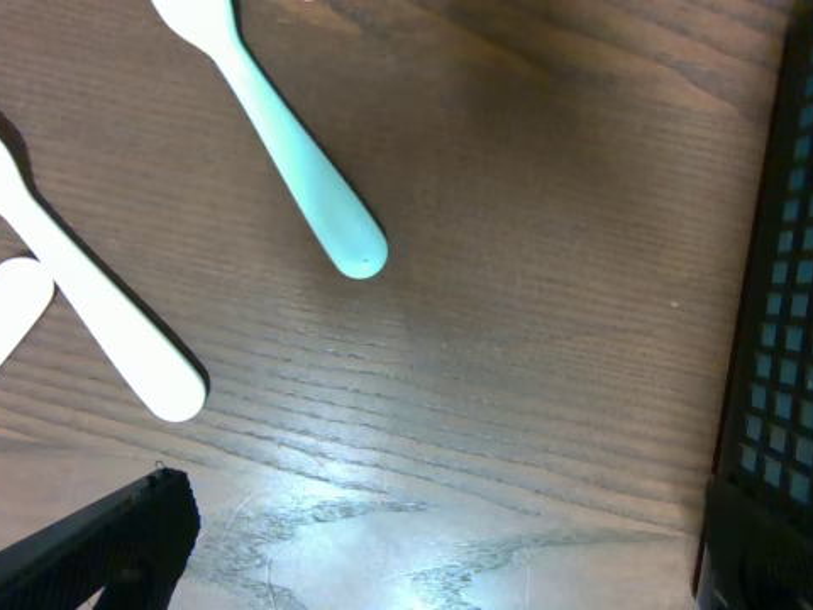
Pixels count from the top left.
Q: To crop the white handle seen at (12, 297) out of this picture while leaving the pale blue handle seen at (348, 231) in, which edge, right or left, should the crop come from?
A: left
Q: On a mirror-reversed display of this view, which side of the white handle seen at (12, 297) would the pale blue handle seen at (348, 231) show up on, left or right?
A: left
